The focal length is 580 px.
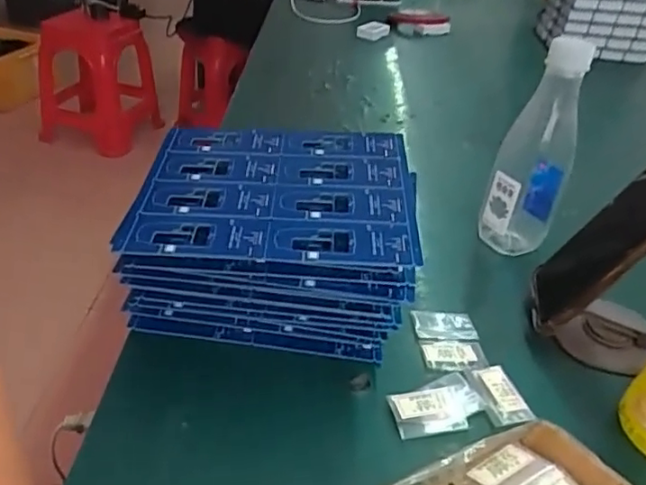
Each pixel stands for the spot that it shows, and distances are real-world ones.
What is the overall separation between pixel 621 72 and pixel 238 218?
0.977 metres

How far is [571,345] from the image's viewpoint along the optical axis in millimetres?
465

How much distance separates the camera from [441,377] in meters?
0.427

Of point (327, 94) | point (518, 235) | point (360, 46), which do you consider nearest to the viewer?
point (518, 235)

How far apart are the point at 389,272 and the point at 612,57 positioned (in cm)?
91.4

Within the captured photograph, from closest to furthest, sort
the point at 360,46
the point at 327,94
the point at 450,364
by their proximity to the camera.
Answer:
the point at 450,364 → the point at 327,94 → the point at 360,46

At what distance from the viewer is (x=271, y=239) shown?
37.9 centimetres

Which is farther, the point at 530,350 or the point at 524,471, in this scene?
the point at 530,350

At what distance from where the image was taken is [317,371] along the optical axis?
1.399 feet

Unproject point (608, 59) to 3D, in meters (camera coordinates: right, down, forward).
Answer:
(0.502, -0.326, 1.080)

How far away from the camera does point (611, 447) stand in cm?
44.4

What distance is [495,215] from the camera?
21.94 inches

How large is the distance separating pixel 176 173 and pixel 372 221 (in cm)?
15.5

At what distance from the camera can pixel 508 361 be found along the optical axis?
494mm

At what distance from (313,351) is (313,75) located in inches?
25.35

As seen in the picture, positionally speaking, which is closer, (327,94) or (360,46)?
(327,94)

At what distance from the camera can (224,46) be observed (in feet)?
8.981

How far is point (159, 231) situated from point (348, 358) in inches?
6.62

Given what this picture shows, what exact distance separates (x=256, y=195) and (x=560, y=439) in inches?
9.68

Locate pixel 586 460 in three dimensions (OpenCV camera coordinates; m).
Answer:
(0.152, 0.126, 0.362)

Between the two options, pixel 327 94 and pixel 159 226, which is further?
pixel 327 94

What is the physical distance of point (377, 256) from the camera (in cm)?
36.3

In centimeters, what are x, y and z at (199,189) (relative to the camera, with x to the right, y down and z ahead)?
(-9.1, -3.9, 42.2)
